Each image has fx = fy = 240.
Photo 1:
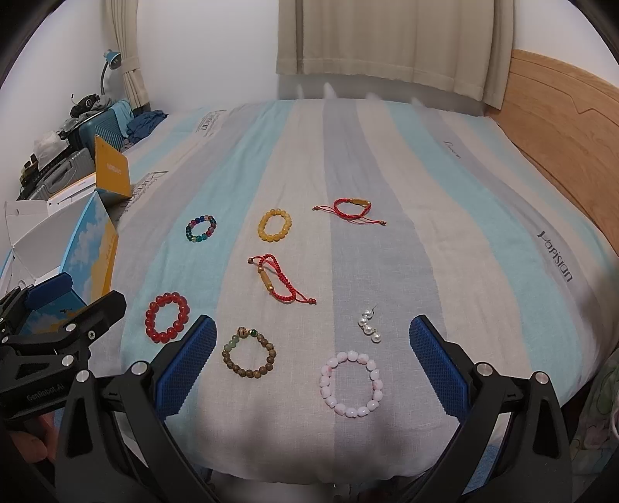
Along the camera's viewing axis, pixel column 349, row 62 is 84.3 centimetres out.
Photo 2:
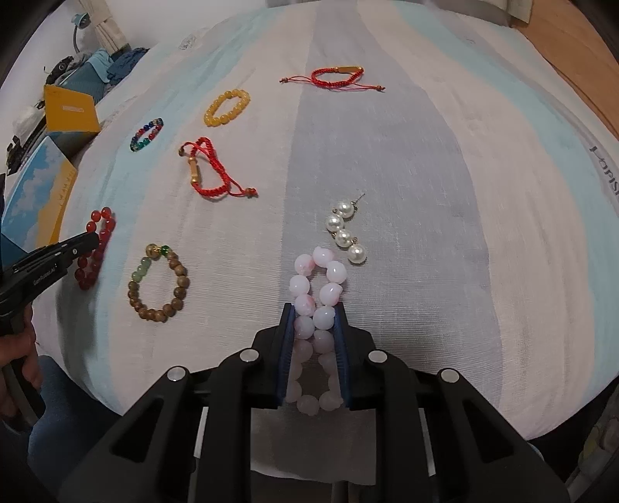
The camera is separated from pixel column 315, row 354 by 12.1 centimetres.
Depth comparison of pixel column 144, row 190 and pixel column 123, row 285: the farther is pixel column 144, row 190.
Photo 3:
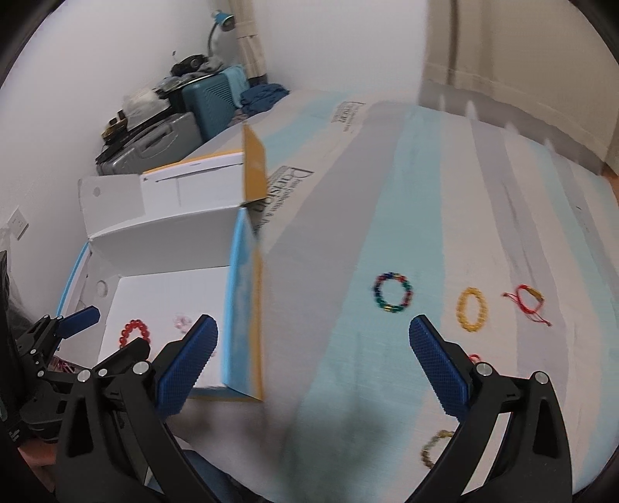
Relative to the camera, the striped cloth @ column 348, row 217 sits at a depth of 46.0 centimetres.
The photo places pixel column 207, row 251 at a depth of 35.9 centimetres.
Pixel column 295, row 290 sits 35.5 centimetres from the camera.
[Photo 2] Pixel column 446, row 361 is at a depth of 11.2 centimetres.
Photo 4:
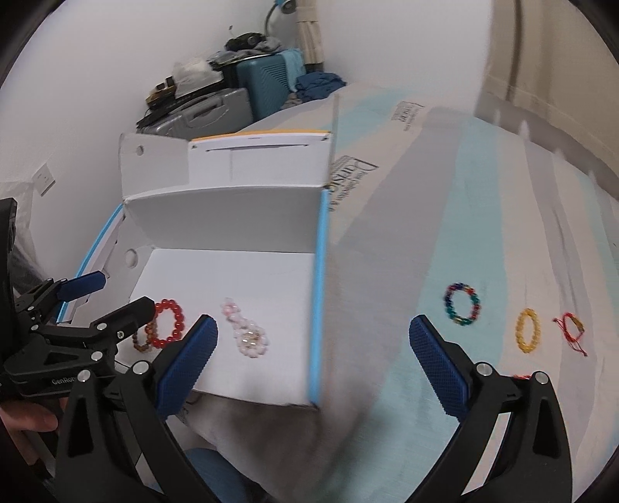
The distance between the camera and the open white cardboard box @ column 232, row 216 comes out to 31.7 centimetres.
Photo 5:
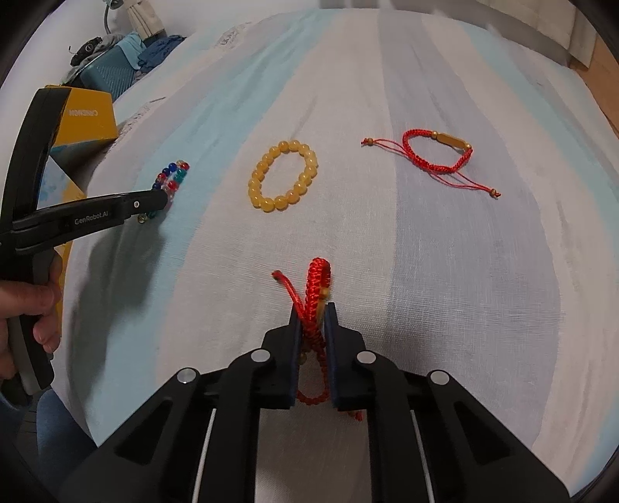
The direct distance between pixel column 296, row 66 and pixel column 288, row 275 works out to 38.9 centimetres.
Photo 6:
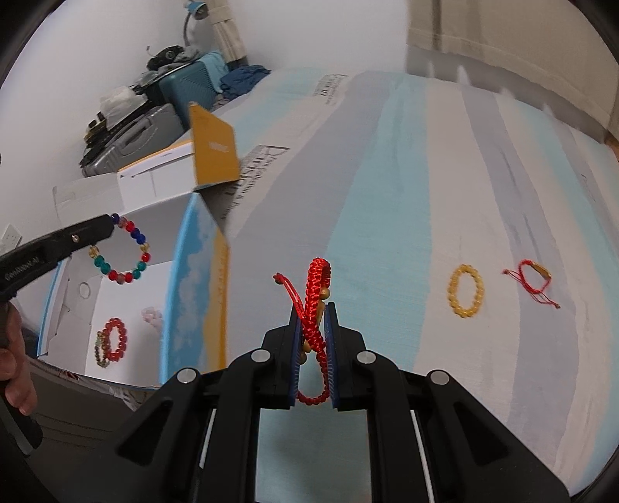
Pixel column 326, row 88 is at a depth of 75.3 centimetres.
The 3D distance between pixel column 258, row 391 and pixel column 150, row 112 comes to 111.8 centimetres.
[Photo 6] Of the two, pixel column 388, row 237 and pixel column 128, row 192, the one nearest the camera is pixel column 388, row 237.
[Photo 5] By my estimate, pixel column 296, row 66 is 33.0 centimetres from the camera.
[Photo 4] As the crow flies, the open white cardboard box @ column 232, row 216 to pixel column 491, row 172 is 69.2 centimetres.
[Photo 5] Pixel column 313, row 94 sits 26.2 centimetres from the camera.
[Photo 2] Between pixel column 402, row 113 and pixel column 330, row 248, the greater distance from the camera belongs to pixel column 402, row 113.
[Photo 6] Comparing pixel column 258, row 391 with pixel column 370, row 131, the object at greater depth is pixel column 370, row 131.
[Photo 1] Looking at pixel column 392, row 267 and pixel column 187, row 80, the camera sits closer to pixel column 392, row 267.
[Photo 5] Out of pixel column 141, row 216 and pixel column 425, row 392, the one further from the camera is pixel column 141, row 216.
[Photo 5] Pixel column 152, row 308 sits 15.2 centimetres from the camera.
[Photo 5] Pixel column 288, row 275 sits 15.1 centimetres from the camera.
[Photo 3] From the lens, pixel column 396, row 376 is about 26.0 centimetres away.
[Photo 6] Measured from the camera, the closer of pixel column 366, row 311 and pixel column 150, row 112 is pixel column 366, row 311.
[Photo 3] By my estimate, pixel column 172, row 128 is 73.1 centimetres from the camera.
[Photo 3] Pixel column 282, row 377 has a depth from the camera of 27.1 centimetres.
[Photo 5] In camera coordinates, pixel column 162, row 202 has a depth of 18.3 centimetres.
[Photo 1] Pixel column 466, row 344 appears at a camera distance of 24.1 centimetres.
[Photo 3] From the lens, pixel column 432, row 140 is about 69.8 centimetres away.
